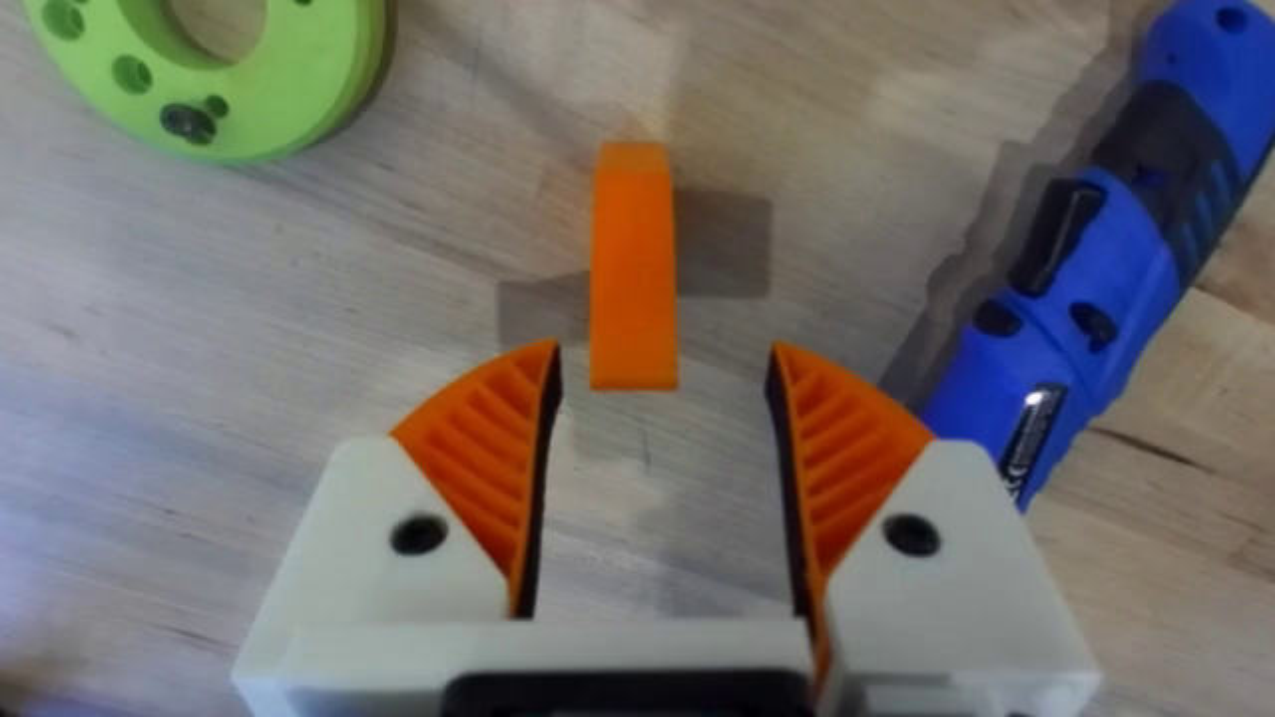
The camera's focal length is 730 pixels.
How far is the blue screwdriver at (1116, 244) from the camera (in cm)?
21.1
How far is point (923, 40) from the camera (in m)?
0.220
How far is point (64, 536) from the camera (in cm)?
28.1
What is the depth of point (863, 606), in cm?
10.0
